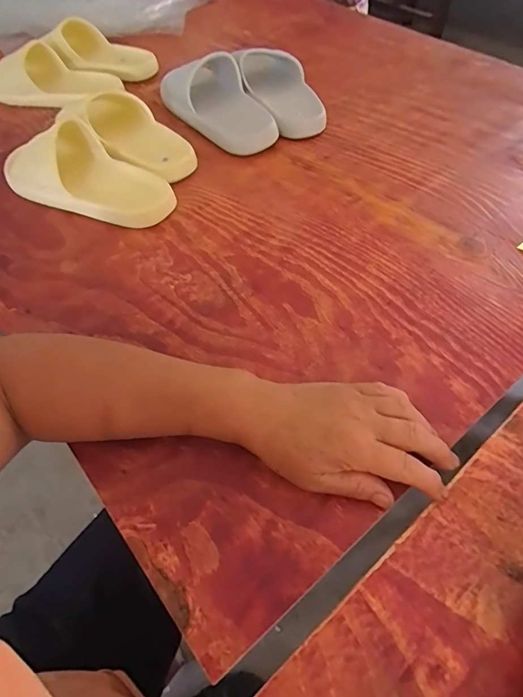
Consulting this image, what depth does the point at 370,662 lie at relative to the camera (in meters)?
0.279

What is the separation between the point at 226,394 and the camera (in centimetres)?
33.0

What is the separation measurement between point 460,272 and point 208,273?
0.270m

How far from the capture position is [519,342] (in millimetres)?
422

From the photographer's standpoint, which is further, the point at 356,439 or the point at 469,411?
the point at 469,411

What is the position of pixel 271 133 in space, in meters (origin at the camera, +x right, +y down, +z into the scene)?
(0.014, -0.297, 0.606)

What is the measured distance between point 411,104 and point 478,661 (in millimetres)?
723

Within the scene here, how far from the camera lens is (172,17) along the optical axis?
99.5cm

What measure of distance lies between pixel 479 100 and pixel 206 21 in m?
0.591

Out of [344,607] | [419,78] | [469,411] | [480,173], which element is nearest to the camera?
[344,607]

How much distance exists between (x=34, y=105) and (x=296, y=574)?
0.799 meters

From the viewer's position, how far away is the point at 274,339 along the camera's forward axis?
42.3cm

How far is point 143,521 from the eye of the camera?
1.073ft

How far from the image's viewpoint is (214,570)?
30.7 centimetres

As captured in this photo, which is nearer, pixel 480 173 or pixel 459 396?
pixel 459 396

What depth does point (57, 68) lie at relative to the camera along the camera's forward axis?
2.390ft

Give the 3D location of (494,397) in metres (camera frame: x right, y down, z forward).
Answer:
(0.200, 0.042, 0.388)

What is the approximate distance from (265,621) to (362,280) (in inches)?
12.80

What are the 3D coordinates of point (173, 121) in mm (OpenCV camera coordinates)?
(-131, -337, 647)

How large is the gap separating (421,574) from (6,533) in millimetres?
1211

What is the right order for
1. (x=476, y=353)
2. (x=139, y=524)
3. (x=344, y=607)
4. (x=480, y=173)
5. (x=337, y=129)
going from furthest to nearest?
(x=337, y=129) > (x=480, y=173) > (x=476, y=353) > (x=139, y=524) > (x=344, y=607)

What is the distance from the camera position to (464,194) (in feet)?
1.844

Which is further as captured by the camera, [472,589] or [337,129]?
[337,129]
